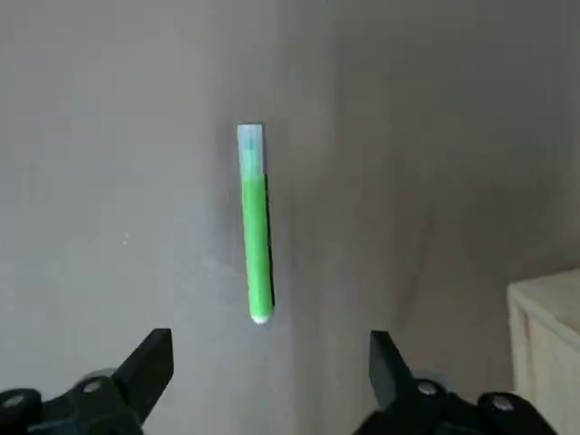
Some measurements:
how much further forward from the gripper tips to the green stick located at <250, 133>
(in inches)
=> about 2.7in
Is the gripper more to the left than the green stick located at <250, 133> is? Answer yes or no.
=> no
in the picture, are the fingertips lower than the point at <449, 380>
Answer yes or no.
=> no
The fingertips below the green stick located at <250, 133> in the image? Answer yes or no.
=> yes
